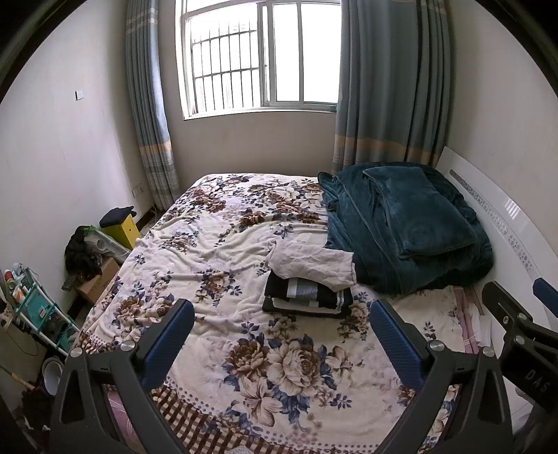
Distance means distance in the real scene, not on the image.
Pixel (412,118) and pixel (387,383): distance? 1.61 meters.
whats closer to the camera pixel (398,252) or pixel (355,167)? Pixel (398,252).
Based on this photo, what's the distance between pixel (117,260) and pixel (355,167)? 1.89 meters.
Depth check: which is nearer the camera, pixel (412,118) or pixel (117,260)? Pixel (412,118).
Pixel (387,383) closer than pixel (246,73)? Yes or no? Yes.
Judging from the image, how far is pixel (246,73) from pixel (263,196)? 1.18 meters.
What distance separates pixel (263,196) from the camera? 1.34 meters.
